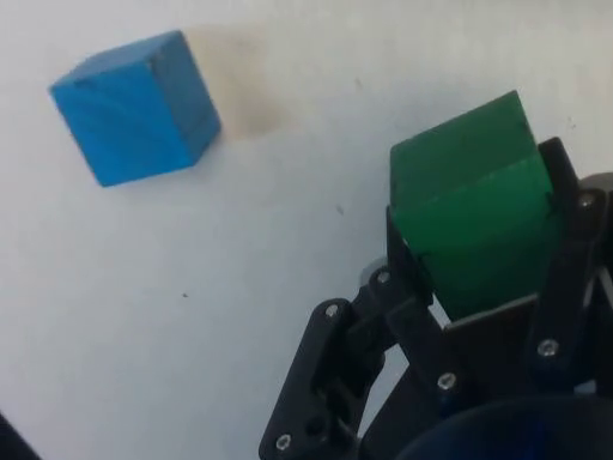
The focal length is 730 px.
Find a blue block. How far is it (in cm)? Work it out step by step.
Location: (135, 107)
Endpoints: (76, 139), (203, 84)
Size in the image = sqrt((203 - 76)**2 + (139 - 84)**2) = 138 px
Actual size ~ 6.4 cm
Depth = focal length * actual size / size in the image = 730 * 6.4 / 138 = 33.9 cm
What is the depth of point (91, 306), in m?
0.45
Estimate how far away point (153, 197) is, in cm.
39.7
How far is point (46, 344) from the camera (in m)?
0.47
